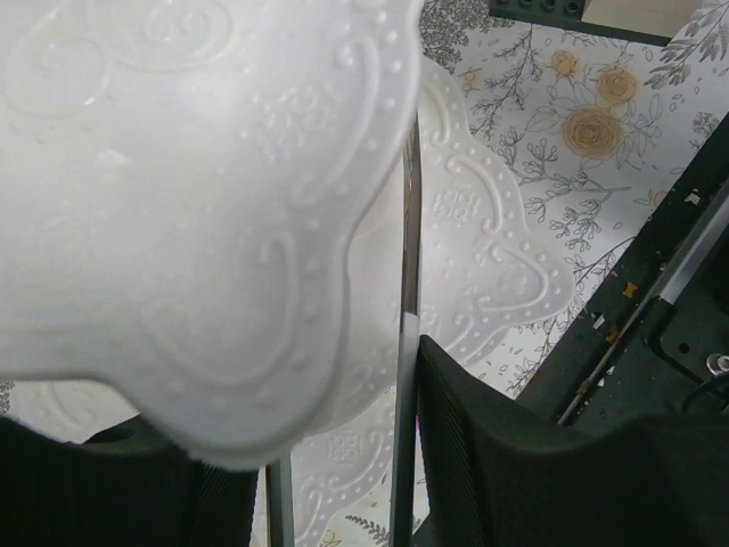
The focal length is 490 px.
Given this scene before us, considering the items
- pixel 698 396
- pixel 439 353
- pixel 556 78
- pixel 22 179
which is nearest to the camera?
pixel 22 179

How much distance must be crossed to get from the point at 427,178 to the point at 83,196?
5.87 inches

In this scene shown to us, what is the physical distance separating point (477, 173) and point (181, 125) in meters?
0.14

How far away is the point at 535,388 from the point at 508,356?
0.03m

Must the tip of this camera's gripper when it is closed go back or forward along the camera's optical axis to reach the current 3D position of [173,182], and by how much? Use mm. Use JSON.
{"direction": "back", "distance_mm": 87}

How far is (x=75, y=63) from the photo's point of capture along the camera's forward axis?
0.219 feet

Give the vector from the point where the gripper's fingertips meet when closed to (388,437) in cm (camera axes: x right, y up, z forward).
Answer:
(2.0, -7.7, 14.2)

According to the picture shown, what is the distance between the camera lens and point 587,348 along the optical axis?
31.8 cm

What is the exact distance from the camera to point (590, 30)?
14.02 inches

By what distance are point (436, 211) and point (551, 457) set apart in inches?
6.19

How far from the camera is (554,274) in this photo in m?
0.18

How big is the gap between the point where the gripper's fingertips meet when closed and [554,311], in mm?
79

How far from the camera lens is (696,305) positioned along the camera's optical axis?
0.30 meters

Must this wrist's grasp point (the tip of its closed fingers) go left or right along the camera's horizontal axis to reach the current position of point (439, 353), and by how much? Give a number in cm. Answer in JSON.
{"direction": "right", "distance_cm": 2.4}

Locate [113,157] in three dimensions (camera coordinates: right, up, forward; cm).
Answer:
(-3.3, 1.5, 6.3)

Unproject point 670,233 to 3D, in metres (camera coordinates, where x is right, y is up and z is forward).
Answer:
(0.206, 0.027, 0.332)

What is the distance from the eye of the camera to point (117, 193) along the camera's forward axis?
6.2 cm

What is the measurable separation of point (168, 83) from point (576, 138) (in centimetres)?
33.4

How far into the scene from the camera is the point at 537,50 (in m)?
0.36

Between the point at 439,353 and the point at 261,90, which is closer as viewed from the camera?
the point at 261,90

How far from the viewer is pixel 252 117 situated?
63mm

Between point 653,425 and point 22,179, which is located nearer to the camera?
point 653,425

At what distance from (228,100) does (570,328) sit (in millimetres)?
304

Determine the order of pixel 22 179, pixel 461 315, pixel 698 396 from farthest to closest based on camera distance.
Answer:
1. pixel 698 396
2. pixel 461 315
3. pixel 22 179

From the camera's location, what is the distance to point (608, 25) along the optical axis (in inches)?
13.73

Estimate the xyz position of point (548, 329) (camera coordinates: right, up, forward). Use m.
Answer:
(0.116, -0.036, 0.312)

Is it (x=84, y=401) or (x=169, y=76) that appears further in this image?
(x=84, y=401)
